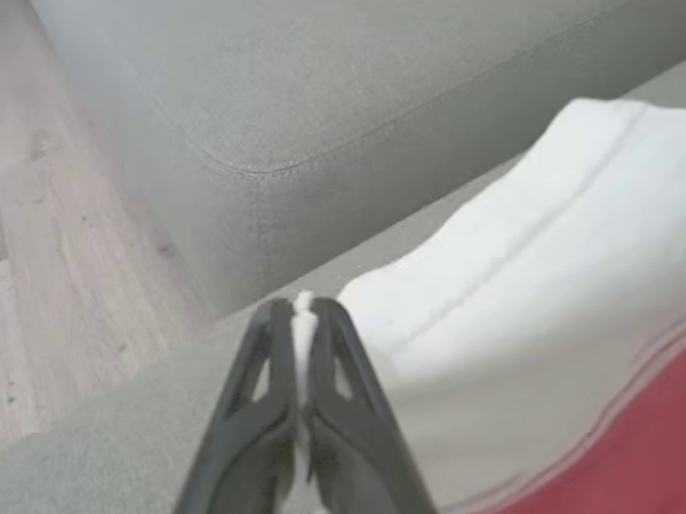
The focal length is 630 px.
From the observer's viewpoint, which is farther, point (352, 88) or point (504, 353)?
point (352, 88)

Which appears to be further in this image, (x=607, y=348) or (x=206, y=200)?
(x=206, y=200)

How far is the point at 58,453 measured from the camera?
0.298 m

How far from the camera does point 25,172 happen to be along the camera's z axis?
125.5cm

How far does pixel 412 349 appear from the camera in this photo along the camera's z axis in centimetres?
13.0

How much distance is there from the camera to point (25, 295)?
3.160 ft

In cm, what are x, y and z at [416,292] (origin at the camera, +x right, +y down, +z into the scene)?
(1.6, 0.8, 13.9)

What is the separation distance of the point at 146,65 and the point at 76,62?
1.125 feet

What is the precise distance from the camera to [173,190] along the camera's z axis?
1.968 ft

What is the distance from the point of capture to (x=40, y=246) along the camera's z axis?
3.447 ft

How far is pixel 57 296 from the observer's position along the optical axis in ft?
3.098

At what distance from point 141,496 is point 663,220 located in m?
0.223

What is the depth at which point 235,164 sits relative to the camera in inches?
20.13

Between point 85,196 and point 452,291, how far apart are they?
3.682 ft

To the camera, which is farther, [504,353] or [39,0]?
[39,0]

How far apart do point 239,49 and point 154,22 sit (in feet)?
0.594

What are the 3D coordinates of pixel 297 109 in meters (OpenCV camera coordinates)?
(-0.038, -0.122, 0.519)
